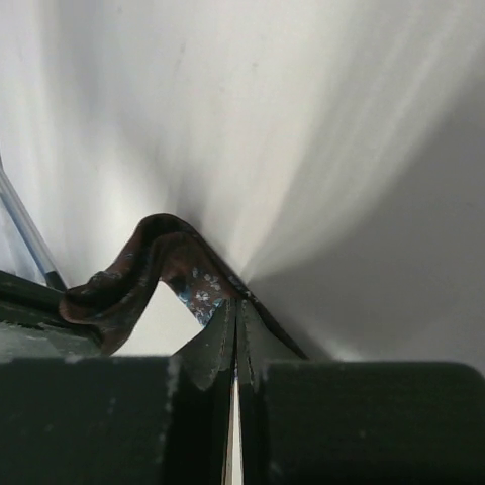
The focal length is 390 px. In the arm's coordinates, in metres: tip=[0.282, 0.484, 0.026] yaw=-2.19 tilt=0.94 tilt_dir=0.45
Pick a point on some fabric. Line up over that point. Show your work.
Fabric: pixel (166, 252)
Spot straight below the gripper: (251, 290)
Gap right in the picture ≈ -0.033 m
Gap up in the picture ≈ 0.011 m
Picture right, in the arm's axes = (cos(yaw), sin(yaw)) = (cos(-2.19), sin(-2.19)) = (-0.580, -0.814)
Picture up, in the arm's axes = (-sin(yaw), cos(yaw)) = (0.814, -0.580)
Move = gap right · picture right + gap up · picture up = -0.033 · (-0.580, -0.814) + 0.011 · (0.814, -0.580) = (0.028, 0.020) m
New position = tip + move = (0.282, 0.484) + (0.028, 0.020) = (0.310, 0.504) m
Length of the move = √(0.028² + 0.020²) = 0.034 m
Lined up before moving (within 0.02 m)? 0.034 ≥ 0.02, so no
